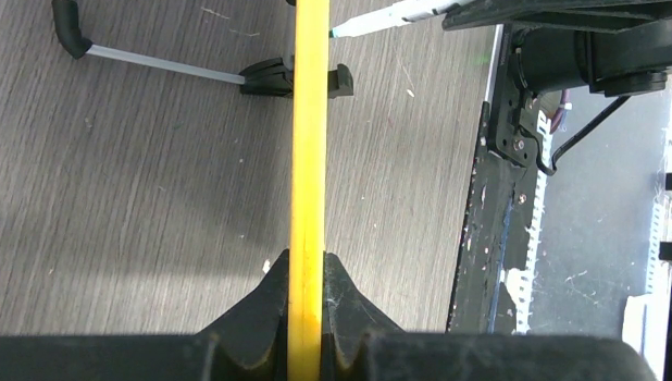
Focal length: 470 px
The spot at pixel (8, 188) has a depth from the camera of 20.0 centimetres.
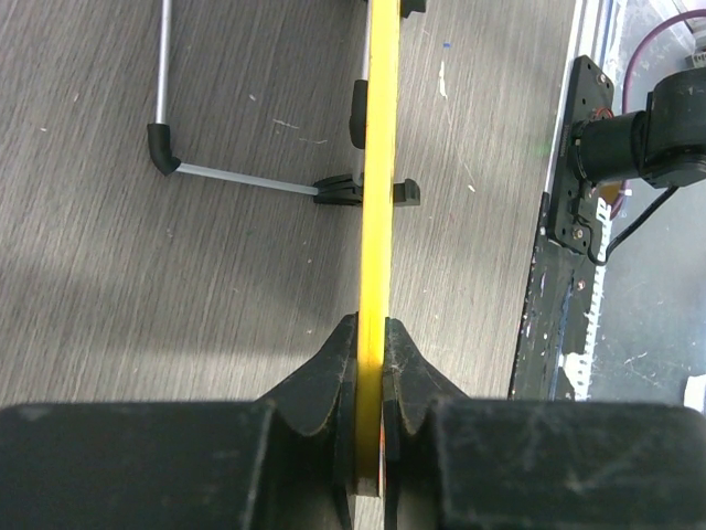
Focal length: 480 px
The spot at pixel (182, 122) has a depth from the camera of 26.0 centimetres.
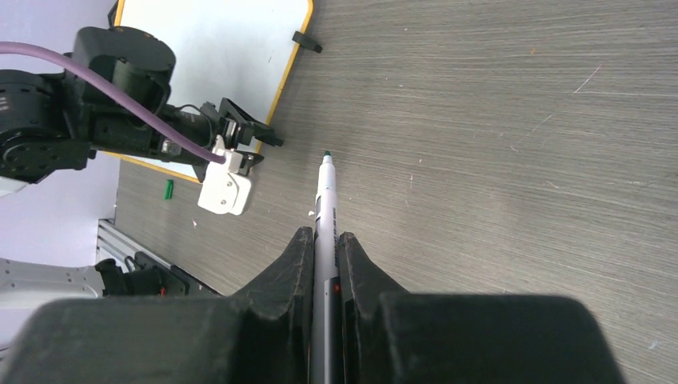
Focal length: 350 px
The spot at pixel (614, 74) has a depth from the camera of 29.1 centimetres.
